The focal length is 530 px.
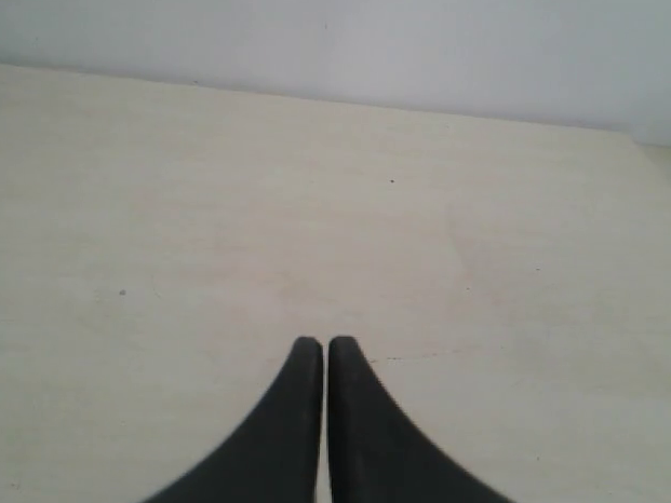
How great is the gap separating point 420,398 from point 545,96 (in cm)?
47.7

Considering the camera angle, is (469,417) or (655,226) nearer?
(469,417)

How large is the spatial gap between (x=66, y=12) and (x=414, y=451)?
692 millimetres

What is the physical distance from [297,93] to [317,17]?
95 mm

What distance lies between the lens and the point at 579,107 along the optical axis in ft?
2.163

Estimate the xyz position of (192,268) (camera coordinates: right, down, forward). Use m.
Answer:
(-0.103, 0.012, 0.386)

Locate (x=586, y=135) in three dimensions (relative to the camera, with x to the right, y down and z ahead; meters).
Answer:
(0.308, -0.143, 0.656)

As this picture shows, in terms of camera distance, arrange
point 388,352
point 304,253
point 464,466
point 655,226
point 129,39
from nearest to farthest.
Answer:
point 464,466 → point 388,352 → point 304,253 → point 655,226 → point 129,39

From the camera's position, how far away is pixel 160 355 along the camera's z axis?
322mm

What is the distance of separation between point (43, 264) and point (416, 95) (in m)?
0.456

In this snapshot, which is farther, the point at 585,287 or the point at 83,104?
the point at 83,104

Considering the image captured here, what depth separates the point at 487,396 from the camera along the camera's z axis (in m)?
0.326

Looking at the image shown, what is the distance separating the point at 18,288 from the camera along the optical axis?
1.160 feet

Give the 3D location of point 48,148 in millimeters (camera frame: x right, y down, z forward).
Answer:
(-268, -96, 497)

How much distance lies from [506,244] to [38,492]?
366mm

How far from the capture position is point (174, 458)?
27.4cm

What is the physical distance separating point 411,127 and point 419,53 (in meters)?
0.086

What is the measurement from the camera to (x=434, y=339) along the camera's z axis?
35.7 cm

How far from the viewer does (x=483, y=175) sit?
0.546m

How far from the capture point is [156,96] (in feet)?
2.013

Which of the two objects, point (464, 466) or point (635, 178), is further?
point (635, 178)

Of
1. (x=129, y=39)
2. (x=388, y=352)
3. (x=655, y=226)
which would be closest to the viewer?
(x=388, y=352)

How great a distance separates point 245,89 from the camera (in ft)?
2.142
